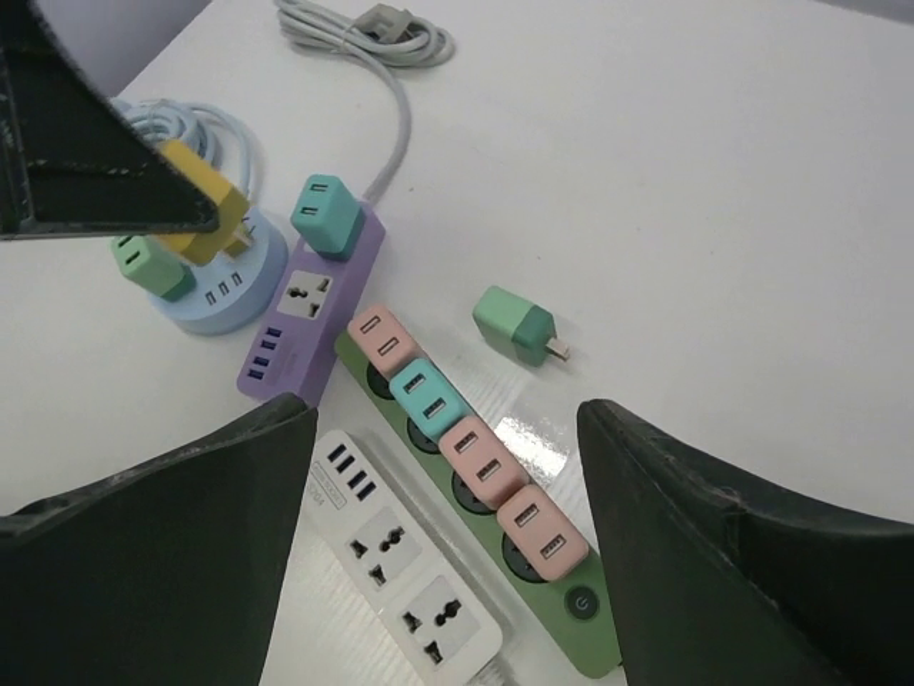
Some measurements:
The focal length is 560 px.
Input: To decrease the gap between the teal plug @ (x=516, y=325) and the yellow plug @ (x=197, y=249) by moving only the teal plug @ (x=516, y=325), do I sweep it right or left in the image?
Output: left
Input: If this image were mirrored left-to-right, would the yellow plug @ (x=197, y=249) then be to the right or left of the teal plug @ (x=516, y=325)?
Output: right
